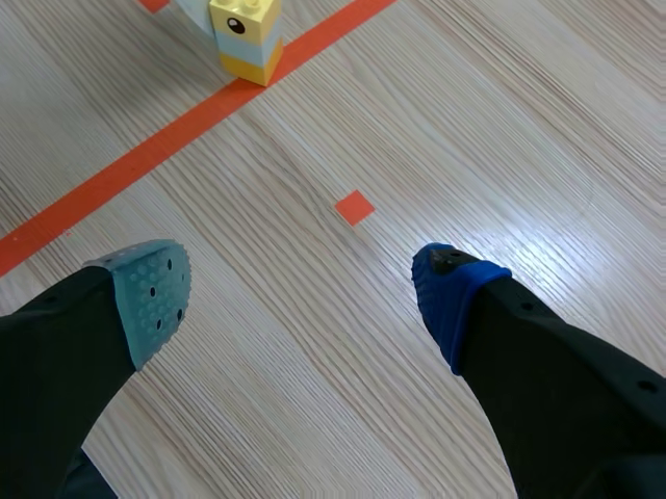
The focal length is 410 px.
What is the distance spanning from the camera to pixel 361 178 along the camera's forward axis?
278 mm

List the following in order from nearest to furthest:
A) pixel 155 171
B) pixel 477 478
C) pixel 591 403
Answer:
pixel 591 403 < pixel 477 478 < pixel 155 171

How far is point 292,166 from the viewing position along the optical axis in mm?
275

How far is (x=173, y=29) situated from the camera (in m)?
0.292

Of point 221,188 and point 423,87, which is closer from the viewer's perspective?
point 221,188

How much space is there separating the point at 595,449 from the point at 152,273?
4.20 inches

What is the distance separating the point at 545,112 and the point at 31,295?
0.370 m

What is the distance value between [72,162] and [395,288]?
224 mm

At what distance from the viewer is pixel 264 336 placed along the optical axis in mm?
245

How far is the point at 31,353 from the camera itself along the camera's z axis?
73mm

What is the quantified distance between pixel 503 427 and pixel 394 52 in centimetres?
28.6

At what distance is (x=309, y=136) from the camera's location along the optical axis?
0.925 feet

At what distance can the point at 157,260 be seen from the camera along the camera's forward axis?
4.41 inches

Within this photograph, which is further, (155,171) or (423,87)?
(423,87)

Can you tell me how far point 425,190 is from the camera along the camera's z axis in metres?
0.281

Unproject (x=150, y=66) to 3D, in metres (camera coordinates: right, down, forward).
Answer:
(-0.133, -0.128, 0.283)

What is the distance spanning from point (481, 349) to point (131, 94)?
281mm

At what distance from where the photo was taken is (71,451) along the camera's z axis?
0.270 ft

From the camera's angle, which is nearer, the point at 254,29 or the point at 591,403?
the point at 591,403

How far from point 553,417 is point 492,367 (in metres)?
0.020

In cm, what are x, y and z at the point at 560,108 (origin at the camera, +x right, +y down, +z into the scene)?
(17.0, -10.7, 31.0)

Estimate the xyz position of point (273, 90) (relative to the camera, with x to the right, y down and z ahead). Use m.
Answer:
(-0.047, -0.111, 0.288)

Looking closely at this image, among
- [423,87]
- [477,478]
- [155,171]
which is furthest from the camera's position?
[423,87]
